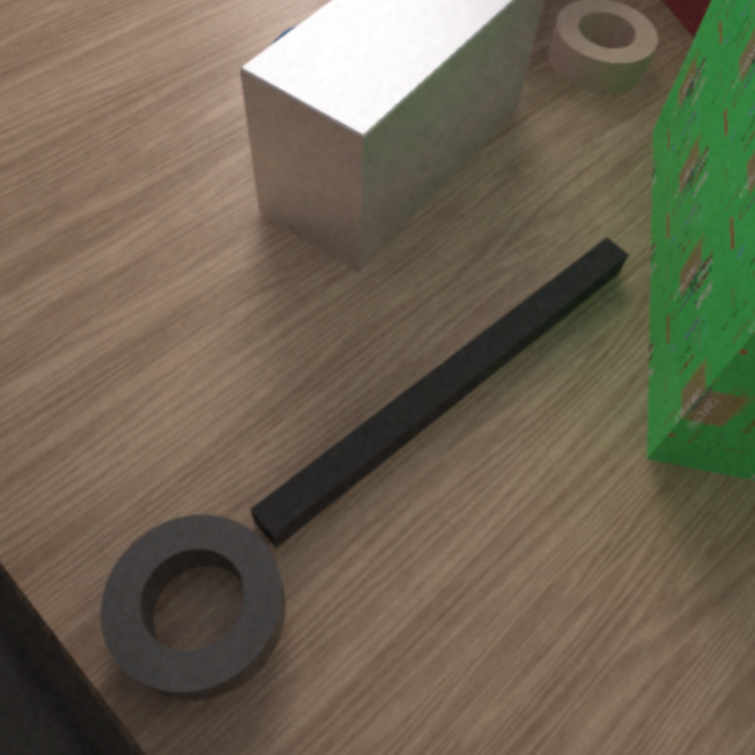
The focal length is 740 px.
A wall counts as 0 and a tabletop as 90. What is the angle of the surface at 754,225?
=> Approx. 0°
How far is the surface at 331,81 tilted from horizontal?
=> Approx. 0°
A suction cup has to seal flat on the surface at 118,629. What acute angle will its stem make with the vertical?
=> Approx. 0°
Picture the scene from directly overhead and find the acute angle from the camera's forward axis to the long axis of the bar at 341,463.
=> Approx. 44°
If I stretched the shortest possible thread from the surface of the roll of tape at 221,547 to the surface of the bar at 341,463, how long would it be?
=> Approx. 0.4 cm
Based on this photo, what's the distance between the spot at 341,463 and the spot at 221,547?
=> Approx. 5.1 cm
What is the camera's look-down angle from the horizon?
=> Approx. 59°
